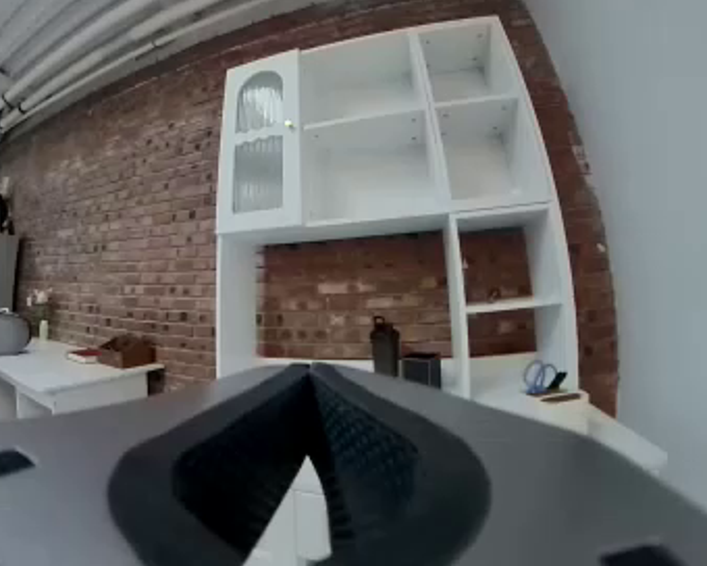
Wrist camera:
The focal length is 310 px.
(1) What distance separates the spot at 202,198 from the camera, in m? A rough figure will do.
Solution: 1.29 meters
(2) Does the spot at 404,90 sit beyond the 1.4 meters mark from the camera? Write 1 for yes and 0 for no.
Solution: 0
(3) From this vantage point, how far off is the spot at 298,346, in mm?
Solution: 1195 millimeters
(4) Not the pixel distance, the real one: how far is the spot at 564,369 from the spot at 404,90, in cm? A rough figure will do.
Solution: 104 centimeters
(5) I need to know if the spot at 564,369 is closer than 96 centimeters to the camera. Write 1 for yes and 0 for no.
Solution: 1
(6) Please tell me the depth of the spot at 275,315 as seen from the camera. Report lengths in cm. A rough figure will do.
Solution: 121 centimeters
